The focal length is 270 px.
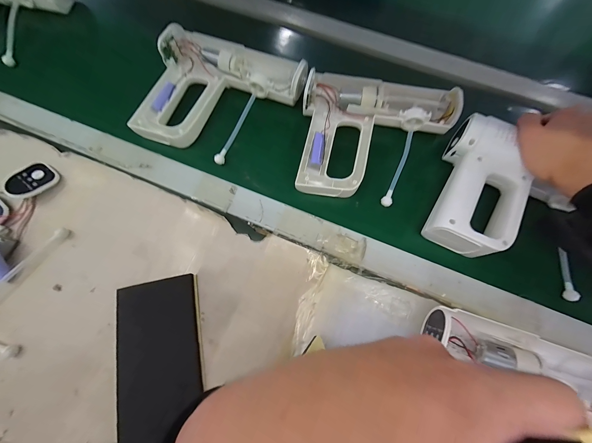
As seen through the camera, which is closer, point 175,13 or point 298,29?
point 175,13

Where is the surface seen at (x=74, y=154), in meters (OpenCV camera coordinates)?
(-0.314, -0.095, 0.377)

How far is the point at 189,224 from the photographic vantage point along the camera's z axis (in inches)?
14.11

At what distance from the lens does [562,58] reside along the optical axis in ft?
2.266

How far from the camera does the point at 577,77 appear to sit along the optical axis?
2.277 ft

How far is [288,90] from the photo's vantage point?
1.299 ft

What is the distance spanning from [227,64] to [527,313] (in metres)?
0.525

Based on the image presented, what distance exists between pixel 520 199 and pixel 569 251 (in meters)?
0.091

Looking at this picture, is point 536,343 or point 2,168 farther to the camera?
point 2,168

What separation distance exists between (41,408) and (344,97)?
1.729 feet

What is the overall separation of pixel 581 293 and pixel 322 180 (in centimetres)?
34.1

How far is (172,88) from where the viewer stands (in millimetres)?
393

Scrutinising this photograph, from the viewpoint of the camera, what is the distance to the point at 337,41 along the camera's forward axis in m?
0.470

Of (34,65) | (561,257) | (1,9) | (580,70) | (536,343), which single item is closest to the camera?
(536,343)

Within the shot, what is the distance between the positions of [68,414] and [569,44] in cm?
120.8

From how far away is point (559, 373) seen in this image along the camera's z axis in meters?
0.289

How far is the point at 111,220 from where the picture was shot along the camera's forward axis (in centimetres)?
37.0

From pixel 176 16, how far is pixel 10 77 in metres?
0.313

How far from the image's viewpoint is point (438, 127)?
374 millimetres

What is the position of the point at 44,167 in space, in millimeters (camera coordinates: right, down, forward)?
(-351, -76, 371)

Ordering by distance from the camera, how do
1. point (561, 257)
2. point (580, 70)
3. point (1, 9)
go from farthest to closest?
point (580, 70), point (1, 9), point (561, 257)

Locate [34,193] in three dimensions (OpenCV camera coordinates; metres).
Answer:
(-0.351, -0.037, 0.356)

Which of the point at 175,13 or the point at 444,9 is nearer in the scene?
the point at 175,13
